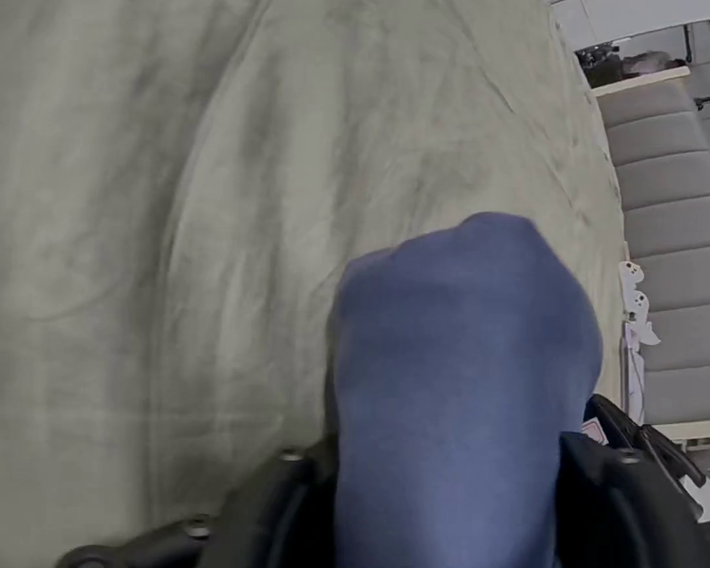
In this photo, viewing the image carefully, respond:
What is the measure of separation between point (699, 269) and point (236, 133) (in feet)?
3.64

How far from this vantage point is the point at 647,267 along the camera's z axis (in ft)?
2.65

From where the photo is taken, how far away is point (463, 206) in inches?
6.73

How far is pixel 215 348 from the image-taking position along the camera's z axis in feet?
0.27

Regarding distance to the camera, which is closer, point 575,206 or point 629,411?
point 575,206

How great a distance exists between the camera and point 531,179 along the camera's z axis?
0.882ft

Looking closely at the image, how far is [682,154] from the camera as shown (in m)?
0.77

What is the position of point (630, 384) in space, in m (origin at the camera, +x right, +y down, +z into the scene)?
(0.561, 0.222, 0.614)

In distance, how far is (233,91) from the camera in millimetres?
89

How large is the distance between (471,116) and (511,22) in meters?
0.26

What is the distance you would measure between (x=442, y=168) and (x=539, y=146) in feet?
0.70

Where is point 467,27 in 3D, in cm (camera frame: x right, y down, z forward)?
(6.9, -18.5, 21.9)

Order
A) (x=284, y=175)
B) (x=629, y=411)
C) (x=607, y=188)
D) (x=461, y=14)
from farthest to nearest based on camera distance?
(x=607, y=188), (x=629, y=411), (x=461, y=14), (x=284, y=175)

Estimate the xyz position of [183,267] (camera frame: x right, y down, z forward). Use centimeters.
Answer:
(-3.8, -0.3, 7.8)

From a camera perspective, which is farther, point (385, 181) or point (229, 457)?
point (385, 181)

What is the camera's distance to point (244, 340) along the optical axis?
0.09m

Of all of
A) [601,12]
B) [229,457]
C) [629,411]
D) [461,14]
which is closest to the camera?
[229,457]

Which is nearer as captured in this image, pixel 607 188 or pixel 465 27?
pixel 465 27

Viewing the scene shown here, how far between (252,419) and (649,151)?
1.27 meters

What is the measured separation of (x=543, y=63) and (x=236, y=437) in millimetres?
559

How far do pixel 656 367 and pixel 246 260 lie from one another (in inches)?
41.40

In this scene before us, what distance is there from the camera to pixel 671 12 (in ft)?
5.02

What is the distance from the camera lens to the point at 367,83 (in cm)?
12.9
